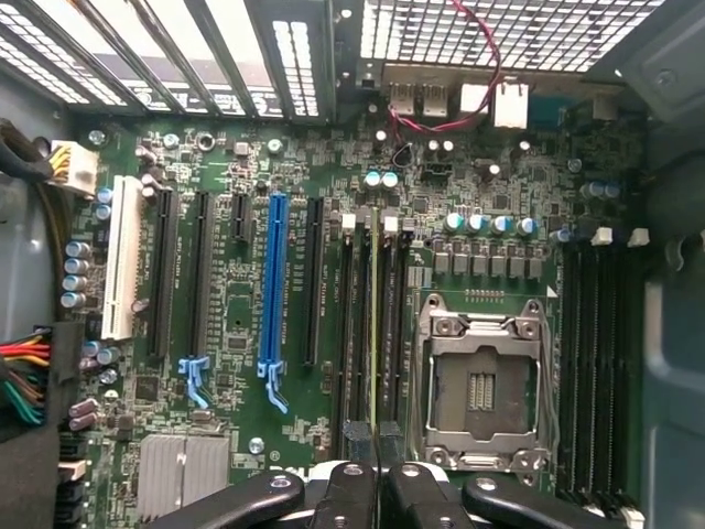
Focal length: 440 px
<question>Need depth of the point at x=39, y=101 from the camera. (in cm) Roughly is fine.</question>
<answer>22</answer>
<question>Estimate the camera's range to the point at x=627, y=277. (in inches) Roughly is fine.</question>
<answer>10</answer>
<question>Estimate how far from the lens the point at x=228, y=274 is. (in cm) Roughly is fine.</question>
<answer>24</answer>
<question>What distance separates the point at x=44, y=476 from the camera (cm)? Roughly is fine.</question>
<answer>20</answer>
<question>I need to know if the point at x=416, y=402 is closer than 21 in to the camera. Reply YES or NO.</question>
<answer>YES.</answer>
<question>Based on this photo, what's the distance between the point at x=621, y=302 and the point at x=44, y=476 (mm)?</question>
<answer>310</answer>
